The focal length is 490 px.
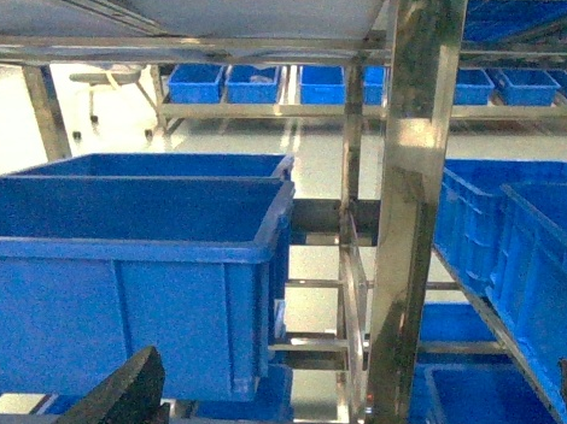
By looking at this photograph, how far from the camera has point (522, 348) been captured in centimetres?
53.7

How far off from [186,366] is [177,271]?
0.333 feet

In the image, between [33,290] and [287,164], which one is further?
[287,164]

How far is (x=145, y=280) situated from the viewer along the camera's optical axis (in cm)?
45.2

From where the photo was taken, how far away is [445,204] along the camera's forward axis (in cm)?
92.9

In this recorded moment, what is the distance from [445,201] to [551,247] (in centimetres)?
44.9

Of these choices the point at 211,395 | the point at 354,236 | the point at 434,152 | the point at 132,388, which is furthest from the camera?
the point at 354,236

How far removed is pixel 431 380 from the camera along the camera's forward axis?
2.985 ft

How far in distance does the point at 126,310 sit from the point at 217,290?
9.1cm

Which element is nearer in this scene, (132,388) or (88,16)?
(132,388)

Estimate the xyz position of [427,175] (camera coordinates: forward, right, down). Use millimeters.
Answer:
(301, 90, -23)

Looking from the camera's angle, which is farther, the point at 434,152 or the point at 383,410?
the point at 383,410

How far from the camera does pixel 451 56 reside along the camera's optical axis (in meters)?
0.27

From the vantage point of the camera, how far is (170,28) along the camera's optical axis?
489mm

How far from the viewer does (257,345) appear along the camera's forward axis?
480 millimetres

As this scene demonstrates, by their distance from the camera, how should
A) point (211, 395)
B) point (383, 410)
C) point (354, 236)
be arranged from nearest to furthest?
point (383, 410) → point (211, 395) → point (354, 236)

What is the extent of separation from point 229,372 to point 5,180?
22.07 inches

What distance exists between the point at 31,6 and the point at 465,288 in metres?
0.69

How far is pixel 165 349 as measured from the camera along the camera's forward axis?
0.47 metres

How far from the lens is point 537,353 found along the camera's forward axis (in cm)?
51.8

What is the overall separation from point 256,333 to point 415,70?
295 mm

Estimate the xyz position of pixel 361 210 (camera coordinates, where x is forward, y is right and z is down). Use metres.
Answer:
(1.163, 0.187, -0.003)

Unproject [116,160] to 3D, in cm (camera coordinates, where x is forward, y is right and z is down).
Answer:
(113.2, -36.8, -11.1)
